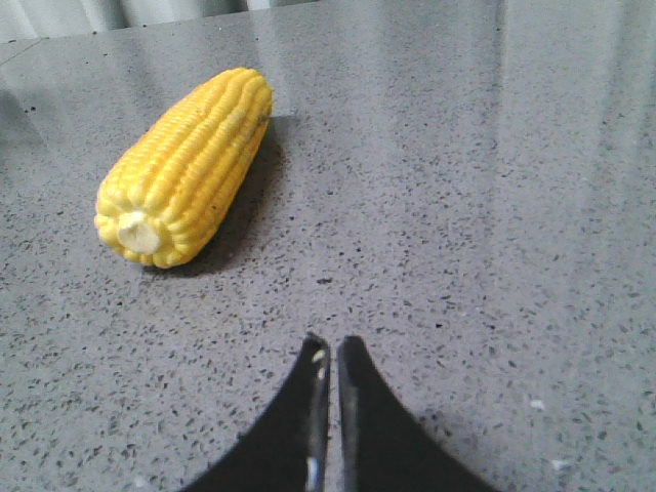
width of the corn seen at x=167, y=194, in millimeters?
48 mm

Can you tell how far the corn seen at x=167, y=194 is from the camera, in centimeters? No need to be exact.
20 cm

